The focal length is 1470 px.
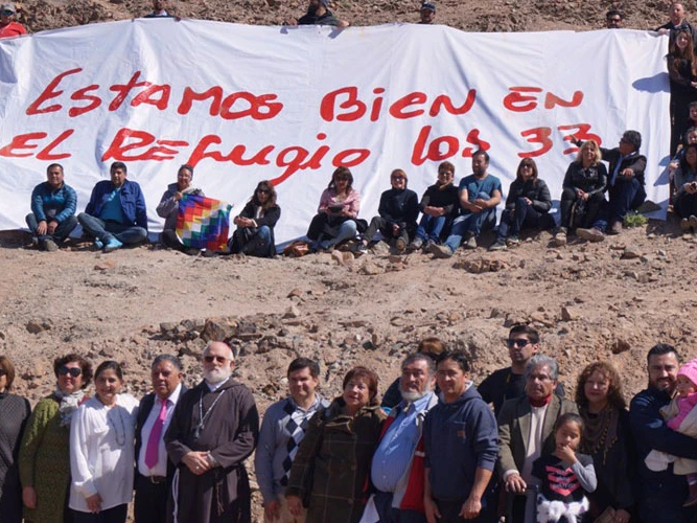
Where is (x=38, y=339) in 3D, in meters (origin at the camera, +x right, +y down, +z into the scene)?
(-2.55, 0.64, 12.10)

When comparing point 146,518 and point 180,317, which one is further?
point 180,317

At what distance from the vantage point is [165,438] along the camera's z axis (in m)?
8.57

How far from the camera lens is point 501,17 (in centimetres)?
2002

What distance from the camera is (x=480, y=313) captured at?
459 inches

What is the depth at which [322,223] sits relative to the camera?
13723 mm

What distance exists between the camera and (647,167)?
1412 cm

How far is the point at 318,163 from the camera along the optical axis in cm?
1466

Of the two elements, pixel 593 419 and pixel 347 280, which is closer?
pixel 593 419

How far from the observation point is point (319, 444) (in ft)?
27.3

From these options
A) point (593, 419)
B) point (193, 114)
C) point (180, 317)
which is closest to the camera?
point (593, 419)

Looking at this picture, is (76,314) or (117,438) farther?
(76,314)

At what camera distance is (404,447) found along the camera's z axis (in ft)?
26.7

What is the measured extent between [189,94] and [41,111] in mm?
1588

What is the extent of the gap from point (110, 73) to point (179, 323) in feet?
15.7

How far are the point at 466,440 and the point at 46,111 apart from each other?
892 cm

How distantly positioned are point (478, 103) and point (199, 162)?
9.52 feet

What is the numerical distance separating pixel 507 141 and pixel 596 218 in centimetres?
156

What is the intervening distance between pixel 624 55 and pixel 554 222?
8.21 ft

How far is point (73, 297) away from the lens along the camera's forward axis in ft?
41.7

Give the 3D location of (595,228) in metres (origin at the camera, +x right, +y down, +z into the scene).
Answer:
(2.25, -0.30, 13.34)

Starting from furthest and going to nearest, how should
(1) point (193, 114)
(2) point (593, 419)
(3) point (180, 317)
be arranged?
(1) point (193, 114), (3) point (180, 317), (2) point (593, 419)

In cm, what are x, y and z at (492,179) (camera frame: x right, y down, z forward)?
(134, -76, 1363)
